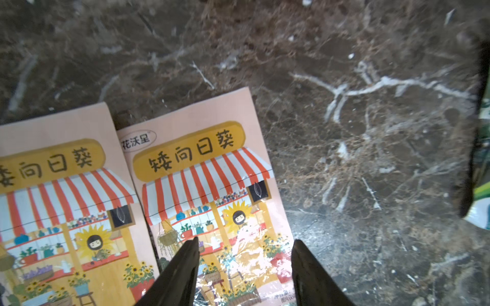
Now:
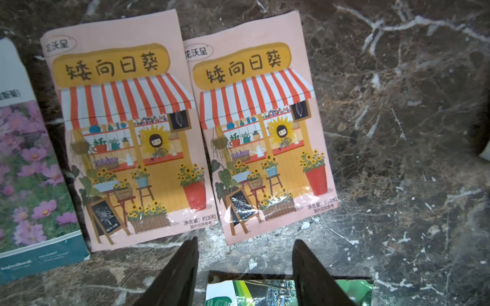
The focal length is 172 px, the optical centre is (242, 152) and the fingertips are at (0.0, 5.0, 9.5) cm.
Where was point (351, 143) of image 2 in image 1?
[319, 219]
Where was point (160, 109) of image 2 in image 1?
[99, 207]
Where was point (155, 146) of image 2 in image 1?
[95, 249]
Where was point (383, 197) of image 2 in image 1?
[359, 273]
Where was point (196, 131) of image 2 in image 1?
[141, 227]
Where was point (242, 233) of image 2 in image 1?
out of view
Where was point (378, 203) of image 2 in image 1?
[354, 280]
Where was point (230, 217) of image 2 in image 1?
out of view
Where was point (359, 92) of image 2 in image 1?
[325, 164]
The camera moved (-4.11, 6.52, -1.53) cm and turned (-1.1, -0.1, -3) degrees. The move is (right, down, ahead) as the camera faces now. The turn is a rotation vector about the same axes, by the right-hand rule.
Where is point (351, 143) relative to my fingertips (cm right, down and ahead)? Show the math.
Same point in image 1: (319, 219)
Lens distortion: small
Without the rotation = (319, 219) rotated by (1.1, 0.1, 3) degrees = (315, 219)
Parallax in y = 219 - 143 = 76 px
Pixels from centre = 219 - 152 = 67 px
Depth = (focal length * move down - pixels from centre * move ahead) / parallax = (172 * 6.52 - 67 * (-1.53)) / 76 = (1121.44 - (-102.51)) / 76 = 1223.95 / 76 = 16.1 cm
Right of the camera = (x - centre x) * depth / focal length = (351 - 242) * 16.1 / 172 = 10.2 cm
Down from the camera = (y - centre y) * depth / focal length = (143 - 152) * 16.1 / 172 = -0.8 cm
Offset = (right, down, depth) - fingertips = (10.2, -0.8, 16.1) - (0.0, 5.0, 9.5) = (10.2, -5.8, 6.6) cm
Would the fingertips close on that exact spot? no
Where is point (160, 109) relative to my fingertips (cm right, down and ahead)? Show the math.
Same point in image 1: (99, 207)
Lens distortion: small
Without the rotation = (99, 207) rotated by (1.1, 0.1, 3) degrees = (98, 196)
Parallax in y = 196 - 109 = 87 px
Pixels from centre = 196 - 152 = 44 px
Depth = (focal length * move down - pixels from centre * move ahead) / parallax = (172 * 6.52 - 44 * (-1.53)) / 87 = (1121.44 - (-67.32)) / 87 = 1188.76 / 87 = 13.7 cm
Right of the camera ~ -6.5 cm
Down from the camera ~ -3.2 cm
Offset = (right, down, depth) - fingertips = (-6.5, -3.2, 13.7) - (0.0, 5.0, 9.5) = (-6.5, -8.2, 4.2) cm
Would the fingertips close on that exact spot? no
